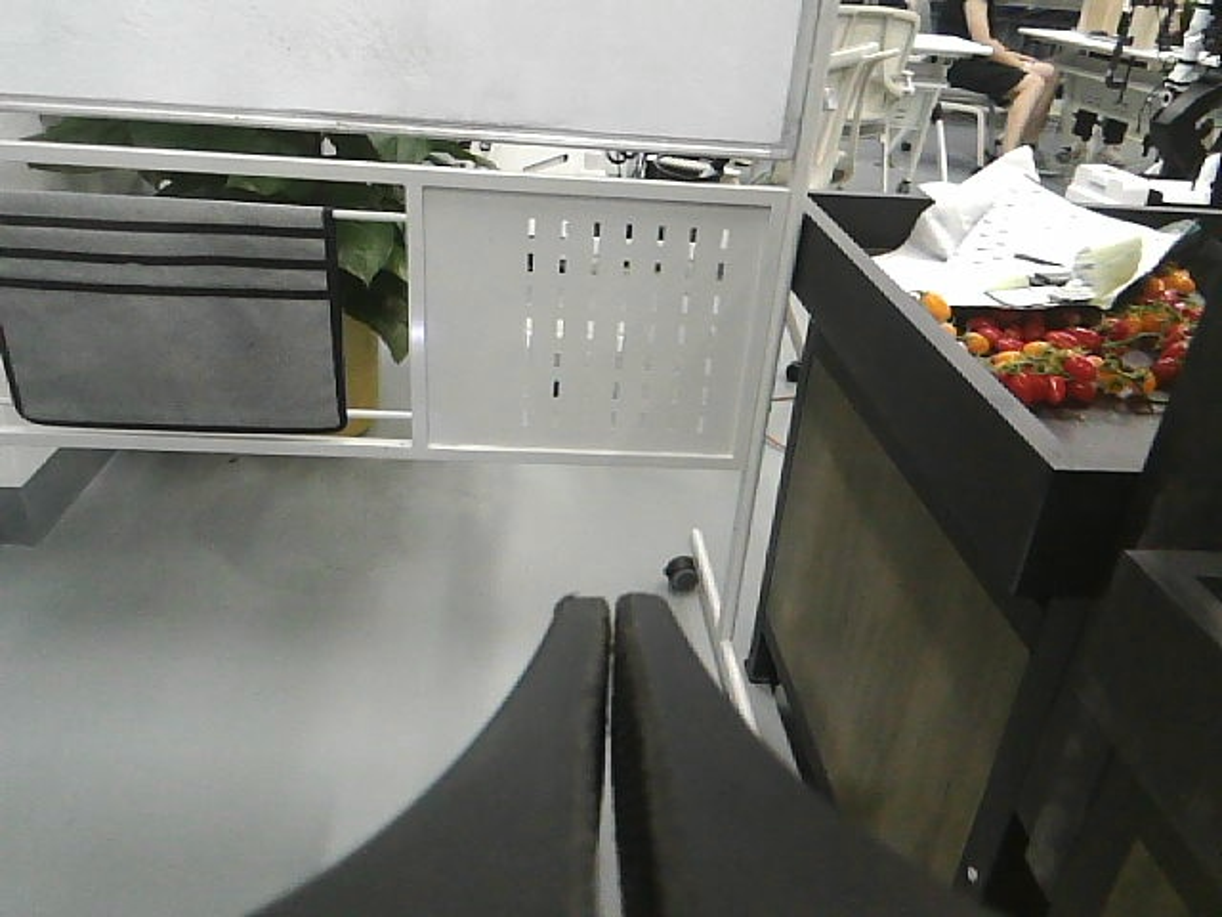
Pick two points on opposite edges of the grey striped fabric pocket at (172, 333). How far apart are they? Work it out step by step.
Physical span ≈ 28.7 cm
Opposite edges: (172, 199), (172, 428)
Span in pixels = 428 - 199 = 229 px
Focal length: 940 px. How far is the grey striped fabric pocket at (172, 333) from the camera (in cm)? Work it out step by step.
Distance = focal length * physical span / span in pixels = 940 * 28.7 / 229 = 117.8 cm
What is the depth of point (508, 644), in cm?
146.6
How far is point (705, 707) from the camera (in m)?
0.088
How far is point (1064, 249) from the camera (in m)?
1.107
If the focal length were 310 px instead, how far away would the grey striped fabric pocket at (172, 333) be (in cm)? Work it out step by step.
Distance = focal length * physical span / span in pixels = 310 * 28.7 / 229 = 38.9 cm
